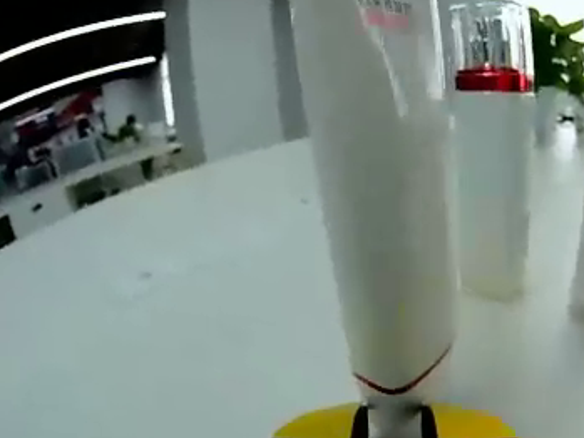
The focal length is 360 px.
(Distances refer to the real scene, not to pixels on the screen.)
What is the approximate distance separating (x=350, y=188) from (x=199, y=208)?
43.9cm

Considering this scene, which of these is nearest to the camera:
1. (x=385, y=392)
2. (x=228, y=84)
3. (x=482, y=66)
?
(x=385, y=392)

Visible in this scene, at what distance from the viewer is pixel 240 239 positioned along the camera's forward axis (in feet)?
1.13

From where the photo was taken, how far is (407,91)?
0.07m

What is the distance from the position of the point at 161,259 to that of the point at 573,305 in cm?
34.1

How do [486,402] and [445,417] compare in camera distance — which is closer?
[445,417]

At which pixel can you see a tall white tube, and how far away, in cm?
(377, 139), 7.6 cm

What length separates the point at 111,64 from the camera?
4.04 metres

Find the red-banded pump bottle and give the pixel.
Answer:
(492, 147)

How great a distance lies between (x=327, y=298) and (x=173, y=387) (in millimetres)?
109

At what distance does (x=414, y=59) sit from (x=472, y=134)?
10.4 cm

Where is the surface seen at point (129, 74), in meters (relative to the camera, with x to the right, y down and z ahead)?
(-2.282, -1.900, 4.148)

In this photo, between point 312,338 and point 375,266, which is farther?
point 312,338

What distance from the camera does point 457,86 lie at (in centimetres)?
15.7

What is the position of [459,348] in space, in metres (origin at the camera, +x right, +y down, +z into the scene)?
(0.079, 0.063, 0.149)

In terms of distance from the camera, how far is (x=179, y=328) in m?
0.22

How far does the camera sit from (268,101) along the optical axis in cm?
279.1

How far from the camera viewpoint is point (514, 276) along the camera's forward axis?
0.566 feet

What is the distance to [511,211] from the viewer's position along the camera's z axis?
0.16 m
